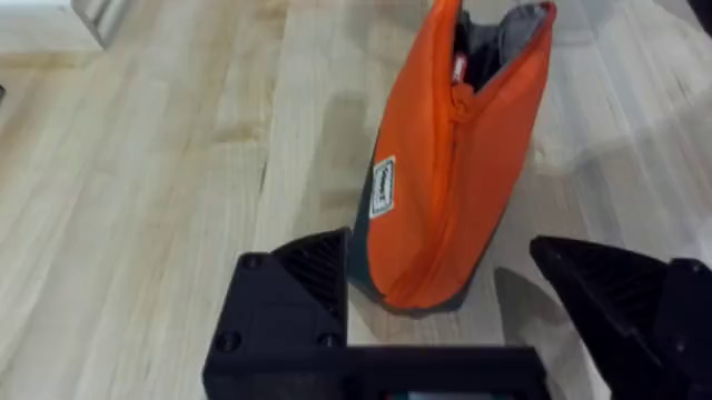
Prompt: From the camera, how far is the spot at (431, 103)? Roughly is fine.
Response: 20 centimeters

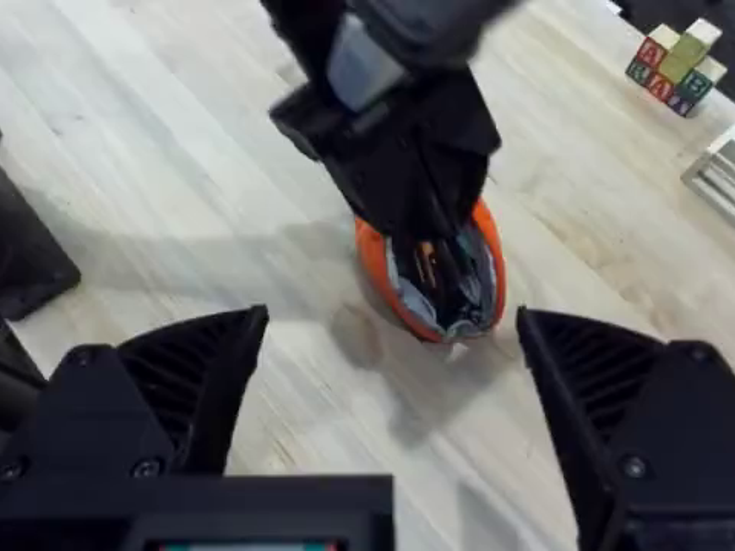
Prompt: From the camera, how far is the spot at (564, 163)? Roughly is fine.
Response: 61 centimeters

